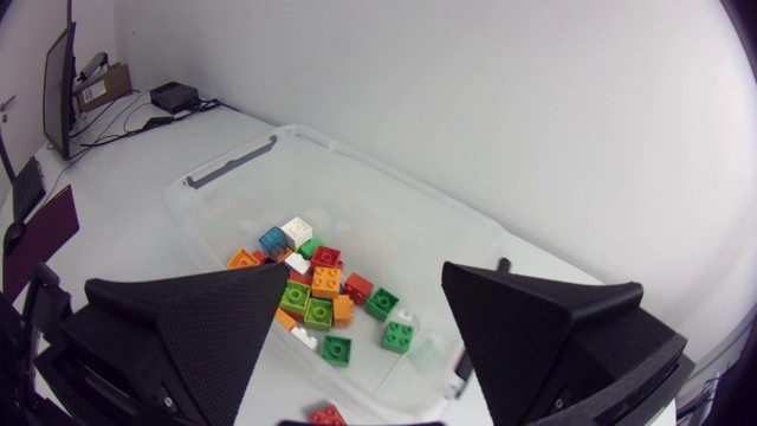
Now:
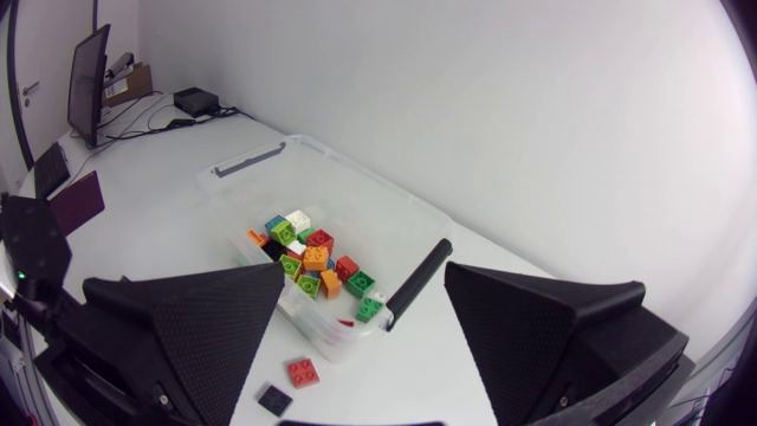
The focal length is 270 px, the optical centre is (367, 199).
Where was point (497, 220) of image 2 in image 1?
[520, 212]
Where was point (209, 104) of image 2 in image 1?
[188, 98]
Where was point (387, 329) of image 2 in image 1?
[455, 397]
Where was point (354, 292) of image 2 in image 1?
[374, 314]
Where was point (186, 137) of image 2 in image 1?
[164, 138]
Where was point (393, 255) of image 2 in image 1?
[423, 269]
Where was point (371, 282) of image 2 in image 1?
[396, 301]
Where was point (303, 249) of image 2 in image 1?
[307, 266]
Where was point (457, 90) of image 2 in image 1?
[475, 66]
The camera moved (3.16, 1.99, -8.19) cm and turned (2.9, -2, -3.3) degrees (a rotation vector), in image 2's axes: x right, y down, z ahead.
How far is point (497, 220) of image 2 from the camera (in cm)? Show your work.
Same point in image 1: (520, 212)
Lens distortion: too large to triangulate
Estimated depth ≈ 53.6 cm
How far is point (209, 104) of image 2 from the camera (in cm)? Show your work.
Same point in image 1: (188, 98)
Lens distortion: too large to triangulate
Estimated depth ≈ 83.7 cm
